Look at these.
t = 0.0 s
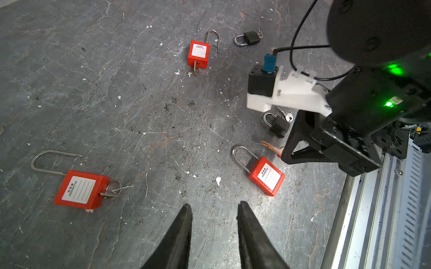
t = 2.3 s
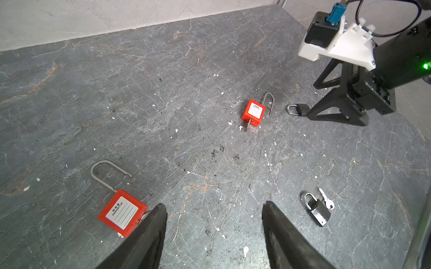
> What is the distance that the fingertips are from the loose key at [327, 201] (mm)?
302 mm away.
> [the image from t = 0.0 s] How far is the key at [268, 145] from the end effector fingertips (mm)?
I'd put it at 206 mm.
